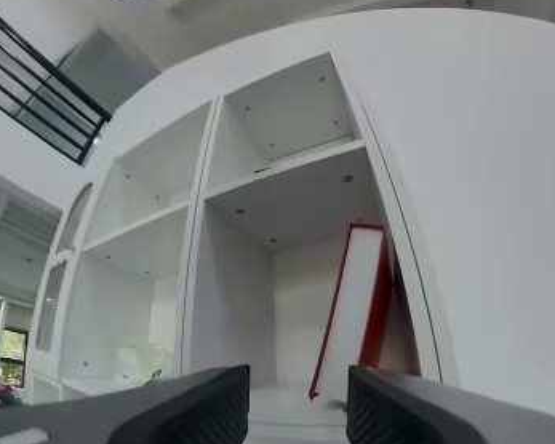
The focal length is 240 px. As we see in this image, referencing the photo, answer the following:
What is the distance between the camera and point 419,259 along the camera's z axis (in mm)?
204

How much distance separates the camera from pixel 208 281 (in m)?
0.343

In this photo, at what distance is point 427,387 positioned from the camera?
0.193 feet

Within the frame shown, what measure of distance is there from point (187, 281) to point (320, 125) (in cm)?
49.6

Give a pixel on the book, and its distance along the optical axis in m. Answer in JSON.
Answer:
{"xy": [359, 305], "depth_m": 0.197}

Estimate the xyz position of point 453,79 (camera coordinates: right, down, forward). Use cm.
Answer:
(52.1, -45.7, 59.1)

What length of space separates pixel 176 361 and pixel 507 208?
641mm

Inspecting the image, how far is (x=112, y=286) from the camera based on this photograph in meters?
0.580

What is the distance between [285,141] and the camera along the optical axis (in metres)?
0.653

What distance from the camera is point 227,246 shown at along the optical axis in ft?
1.354

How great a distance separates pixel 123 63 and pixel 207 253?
3784mm

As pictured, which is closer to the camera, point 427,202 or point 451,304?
point 451,304

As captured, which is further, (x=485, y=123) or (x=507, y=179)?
(x=485, y=123)

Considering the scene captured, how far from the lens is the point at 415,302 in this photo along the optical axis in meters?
0.187

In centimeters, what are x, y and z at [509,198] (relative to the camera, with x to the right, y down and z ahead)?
(47.4, -6.4, 37.9)

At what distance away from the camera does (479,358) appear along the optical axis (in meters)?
0.282

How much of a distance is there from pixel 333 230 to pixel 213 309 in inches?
10.85

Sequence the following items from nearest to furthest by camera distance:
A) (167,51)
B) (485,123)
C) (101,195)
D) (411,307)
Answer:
(411,307)
(485,123)
(101,195)
(167,51)
